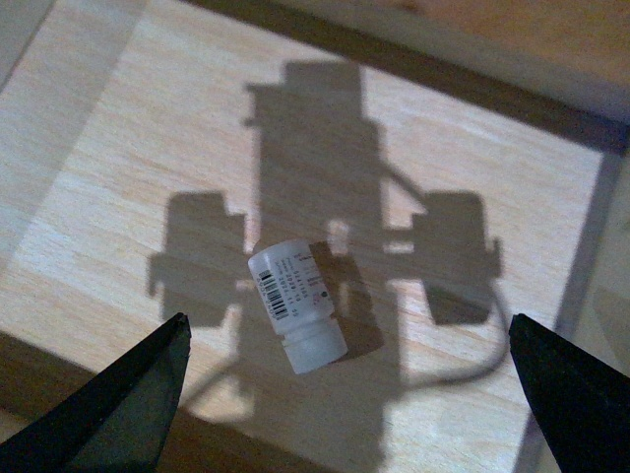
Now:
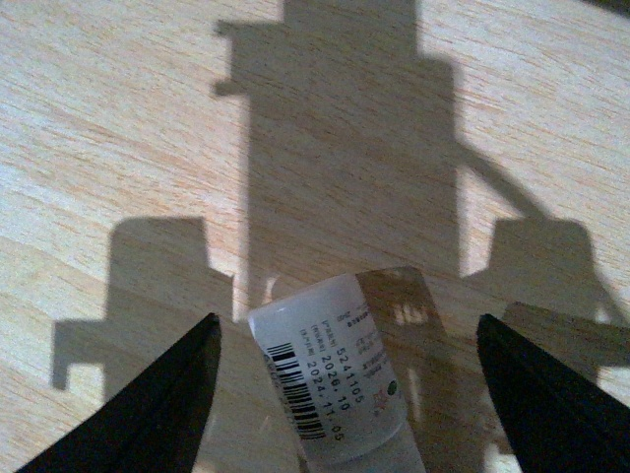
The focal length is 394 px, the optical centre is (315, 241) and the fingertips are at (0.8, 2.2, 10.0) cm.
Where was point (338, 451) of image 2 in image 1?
[295, 321]
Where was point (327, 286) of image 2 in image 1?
[289, 241]
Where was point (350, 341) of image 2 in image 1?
[301, 268]
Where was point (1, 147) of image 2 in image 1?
[100, 177]
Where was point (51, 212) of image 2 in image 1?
[130, 214]
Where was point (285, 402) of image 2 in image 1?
[269, 302]
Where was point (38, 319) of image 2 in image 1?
[123, 275]
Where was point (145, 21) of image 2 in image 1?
[185, 104]
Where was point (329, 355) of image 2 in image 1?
[290, 274]
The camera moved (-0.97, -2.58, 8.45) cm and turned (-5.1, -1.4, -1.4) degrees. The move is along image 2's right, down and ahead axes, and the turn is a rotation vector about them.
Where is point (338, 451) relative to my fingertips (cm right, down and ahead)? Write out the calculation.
In image 1: (295, 321)
Lens distortion: small
Corrected for the turn = (295, 321) rotated by (5.1, 1.4, 1.4) degrees = (303, 285)
Disparity in y = 285 − 451 = -166 px
Pixels from centre = 285 − 241 = 44 px
Depth = (focal length × move down − pixels from centre × move ahead) ÷ disparity = (394 × (-2.58) − 44 × 8.45) ÷ (-166) = (-1016.52 − 371.8) ÷ (-166) = -1388.32 ÷ (-166) = 8.4 cm
Right of the camera = (x − centre x) × depth ÷ focal length = (338 − 315) × 8.4 ÷ 394 = 0.5 cm
Down from the camera = (y − centre y) × depth ÷ focal length = (451 − 241) × 8.4 ÷ 394 = 4.5 cm
Offset = (right, down, depth) − fingertips = (0.5, 4.5, 8.4) − (0.8, 2.2, 10.0) = (-0.3, 2.3, -1.6) cm
Between the fingers? maybe
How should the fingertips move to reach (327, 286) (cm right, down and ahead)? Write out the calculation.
In image 1: (289, 241)
Lens distortion: small
Corrected for the turn = (289, 241) rotated by (5.1, 1.4, 1.4) degrees = (299, 205)
Disparity in y = 205 − 286 = -81 px
Pixels from centre = 205 − 241 = -36 px
Depth = (focal length × move down − pixels from centre × move ahead) ÷ disparity = (394 × (-2.58) − (-36) × 8.45) ÷ (-81) = (-1016.52 − (-304.2)) ÷ (-81) = -712.32 ÷ (-81) = 8.8 cm
Right of the camera = (x − centre x) × depth ÷ focal length = (327 − 315) × 8.8 ÷ 394 = 0.3 cm
Down from the camera = (y − centre y) × depth ÷ focal length = (286 − 241) × 8.8 ÷ 394 = 1.0 cm
Offset = (right, down, depth) − fingertips = (0.3, 1.0, 8.8) − (0.8, 2.2, 10.0) = (-0.5, -1.2, -1.2) cm
Between the fingers? maybe
